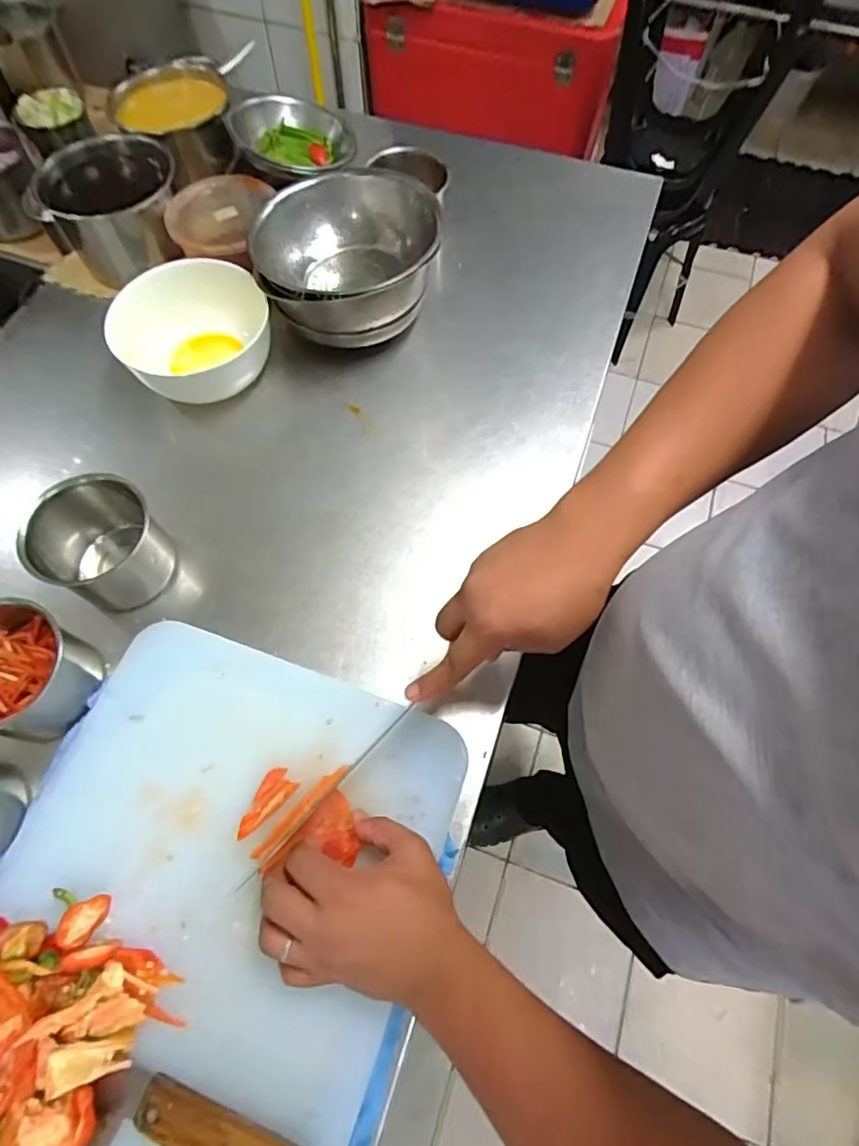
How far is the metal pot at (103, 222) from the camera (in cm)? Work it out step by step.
Edges: (114, 134), (114, 291)
Actual size ≈ 21.0 cm
Apparent size = 291 - 134 = 157 px
Focal length ≈ 550 px
Depth = focal length * actual size / apparent size = 550 * 21.0 / 157 = 73.6 cm
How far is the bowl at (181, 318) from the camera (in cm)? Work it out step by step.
Edges: (103, 332), (270, 332)
Actual size ≈ 20.7 cm
Apparent size = 270 - 103 = 167 px
Depth = focal length * actual size / apparent size = 550 * 20.7 / 167 = 68.2 cm
